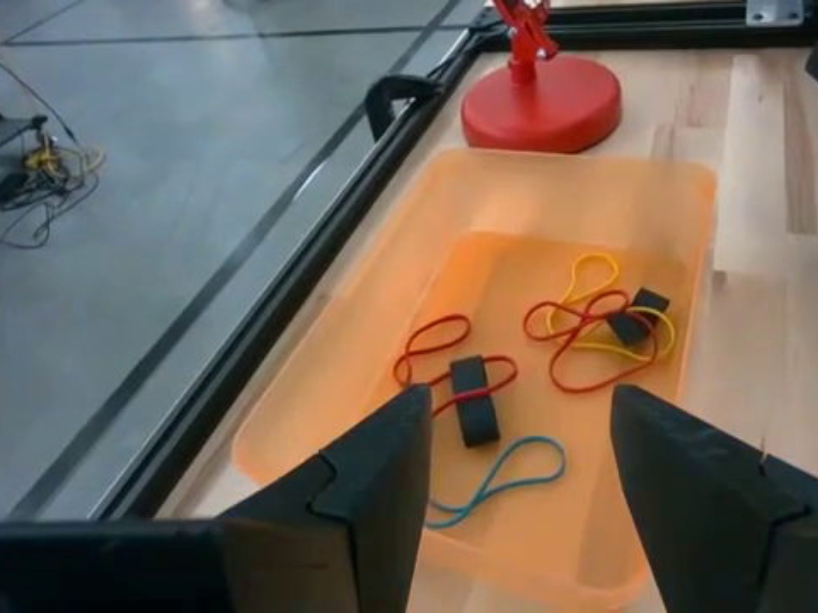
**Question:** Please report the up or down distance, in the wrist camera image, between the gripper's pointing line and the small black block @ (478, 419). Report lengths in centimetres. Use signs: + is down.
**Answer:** +9.7

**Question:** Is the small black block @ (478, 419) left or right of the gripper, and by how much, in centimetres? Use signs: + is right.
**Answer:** -0.8

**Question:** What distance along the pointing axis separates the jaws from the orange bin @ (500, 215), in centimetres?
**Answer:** 31.5

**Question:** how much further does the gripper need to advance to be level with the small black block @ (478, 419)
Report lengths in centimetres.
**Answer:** 15.7

